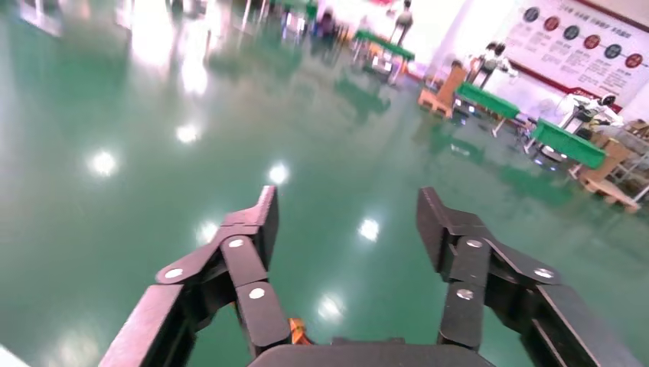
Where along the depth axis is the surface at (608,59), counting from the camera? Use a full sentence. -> Along the camera's viewing axis, the surface at (608,59) is 540 centimeters out.
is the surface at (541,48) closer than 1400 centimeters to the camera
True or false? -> true
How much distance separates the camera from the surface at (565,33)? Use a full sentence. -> The image puts the surface at (565,33) at a depth of 547 centimeters.
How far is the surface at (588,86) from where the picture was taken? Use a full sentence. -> The image puts the surface at (588,86) at a depth of 559 centimeters.
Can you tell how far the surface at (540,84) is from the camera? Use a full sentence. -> As far as I can tell, the surface at (540,84) is 573 centimeters from the camera.
